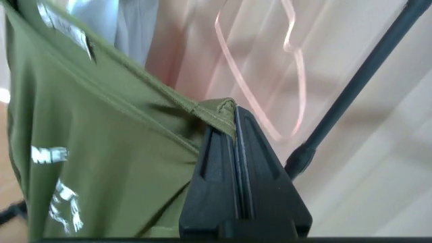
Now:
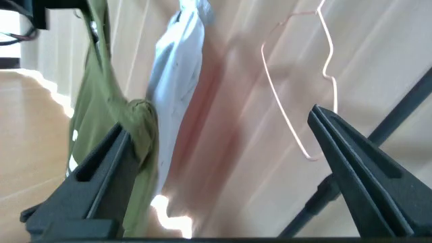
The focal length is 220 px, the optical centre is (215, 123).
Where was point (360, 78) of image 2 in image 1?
[319, 49]
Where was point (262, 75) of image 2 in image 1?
[224, 52]
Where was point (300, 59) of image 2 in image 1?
[260, 32]
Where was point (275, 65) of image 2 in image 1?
[236, 40]
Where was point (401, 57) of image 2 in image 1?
[356, 26]
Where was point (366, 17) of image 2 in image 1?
out of view
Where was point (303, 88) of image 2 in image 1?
[265, 63]
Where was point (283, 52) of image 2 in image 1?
[243, 27]
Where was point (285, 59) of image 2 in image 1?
[245, 33]
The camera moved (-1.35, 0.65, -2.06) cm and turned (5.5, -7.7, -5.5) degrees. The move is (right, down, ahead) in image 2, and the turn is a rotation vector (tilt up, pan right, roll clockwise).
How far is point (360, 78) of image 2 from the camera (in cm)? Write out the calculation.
Same point in image 1: (319, 49)
Lens distortion: small
With the camera's turn undone = (319, 49) rotated by (-5.5, 7.7, 5.5) degrees = (361, 79)
Shift in x = 361 - 360 = 1 px, too small to triangulate
Depth ≈ 51.4 cm
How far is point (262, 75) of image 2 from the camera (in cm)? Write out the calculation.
Same point in image 1: (224, 52)
Lens distortion: small
With the camera's turn undone = (224, 52) rotated by (-5.5, 7.7, 5.5) degrees = (259, 76)
Shift in x = 259 - 262 = -3 px, too small to triangulate
Depth ≈ 61.1 cm
